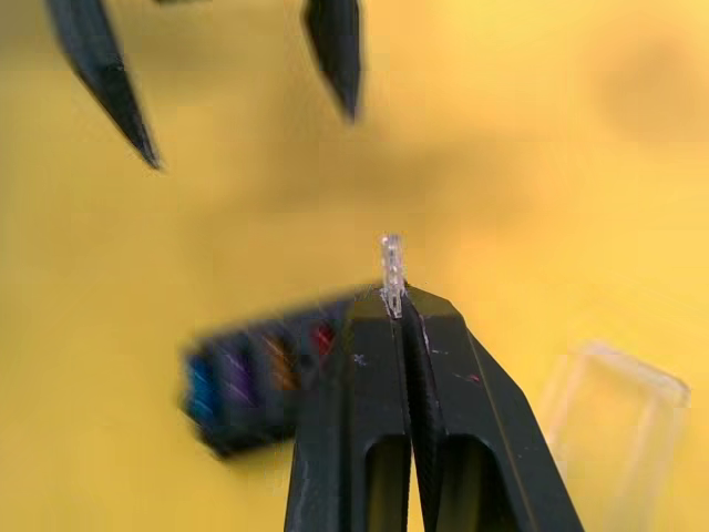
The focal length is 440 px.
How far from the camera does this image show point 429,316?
0.250 ft

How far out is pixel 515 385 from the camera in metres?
0.067

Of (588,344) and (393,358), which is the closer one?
(393,358)

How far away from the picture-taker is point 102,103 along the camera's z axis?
0.117 meters

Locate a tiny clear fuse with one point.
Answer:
(390, 265)

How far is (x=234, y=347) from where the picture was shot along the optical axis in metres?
0.165

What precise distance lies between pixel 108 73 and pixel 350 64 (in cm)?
7.6

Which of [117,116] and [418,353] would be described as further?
[117,116]

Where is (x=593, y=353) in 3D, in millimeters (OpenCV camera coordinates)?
(98, 36, 177)

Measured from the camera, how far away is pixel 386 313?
79 mm

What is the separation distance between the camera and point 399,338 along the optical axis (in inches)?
2.82

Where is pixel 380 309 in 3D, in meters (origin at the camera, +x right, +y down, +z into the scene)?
(0.005, 0.008, 0.080)

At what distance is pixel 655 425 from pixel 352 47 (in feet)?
0.590

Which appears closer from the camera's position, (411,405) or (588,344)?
(411,405)

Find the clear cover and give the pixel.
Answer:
[612, 423]

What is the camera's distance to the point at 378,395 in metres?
0.062

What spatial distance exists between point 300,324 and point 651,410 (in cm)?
14.0

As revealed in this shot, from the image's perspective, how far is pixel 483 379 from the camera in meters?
0.066

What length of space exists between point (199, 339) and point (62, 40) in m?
0.118
